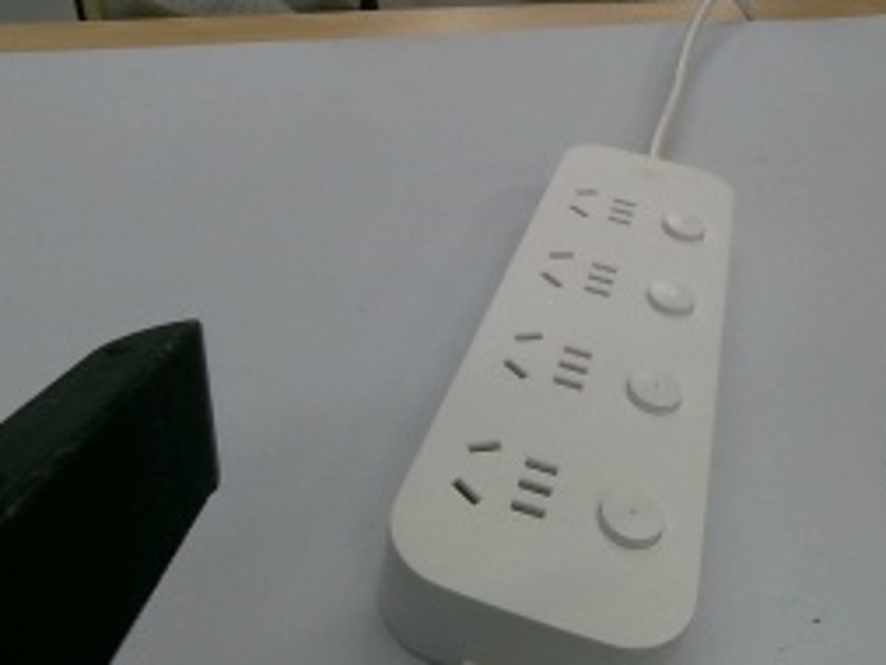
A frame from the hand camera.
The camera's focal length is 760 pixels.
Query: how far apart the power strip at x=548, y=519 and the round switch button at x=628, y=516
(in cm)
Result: I'd say 2 cm.
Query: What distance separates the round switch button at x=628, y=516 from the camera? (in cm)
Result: Approximately 17 cm.
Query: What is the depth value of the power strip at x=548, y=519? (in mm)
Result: It's about 170 mm away.
